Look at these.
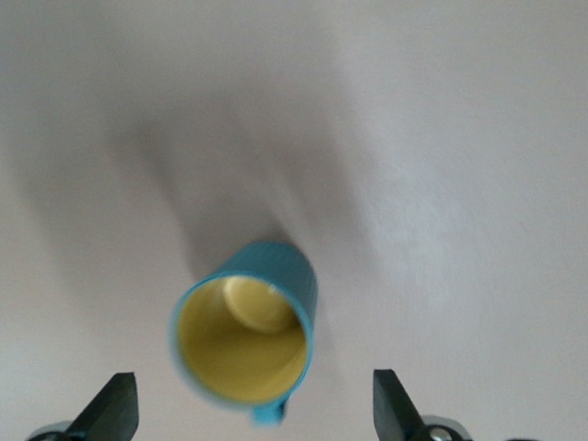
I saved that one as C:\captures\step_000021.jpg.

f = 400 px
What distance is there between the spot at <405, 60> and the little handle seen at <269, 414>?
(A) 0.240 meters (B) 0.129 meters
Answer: (A) 0.240 meters
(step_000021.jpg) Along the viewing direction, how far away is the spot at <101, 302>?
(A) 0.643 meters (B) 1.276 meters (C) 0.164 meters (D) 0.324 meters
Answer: (D) 0.324 meters
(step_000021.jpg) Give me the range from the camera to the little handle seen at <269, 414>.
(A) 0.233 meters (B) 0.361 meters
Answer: (A) 0.233 meters
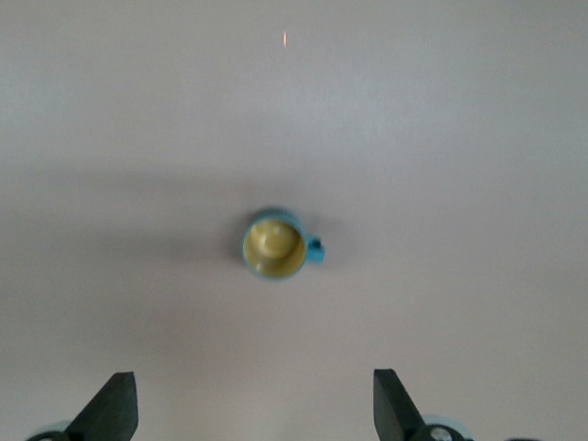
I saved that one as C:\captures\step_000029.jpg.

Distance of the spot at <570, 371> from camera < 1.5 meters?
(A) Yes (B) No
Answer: (A) Yes
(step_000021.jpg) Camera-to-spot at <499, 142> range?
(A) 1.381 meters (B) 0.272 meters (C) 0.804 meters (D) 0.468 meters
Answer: (B) 0.272 meters
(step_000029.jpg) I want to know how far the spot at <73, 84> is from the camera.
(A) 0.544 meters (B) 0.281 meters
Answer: (A) 0.544 meters
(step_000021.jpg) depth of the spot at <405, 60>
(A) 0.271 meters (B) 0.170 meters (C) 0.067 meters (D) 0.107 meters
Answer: (A) 0.271 meters
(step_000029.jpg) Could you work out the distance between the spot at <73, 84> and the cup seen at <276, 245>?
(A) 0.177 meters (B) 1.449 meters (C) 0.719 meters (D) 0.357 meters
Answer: (D) 0.357 meters
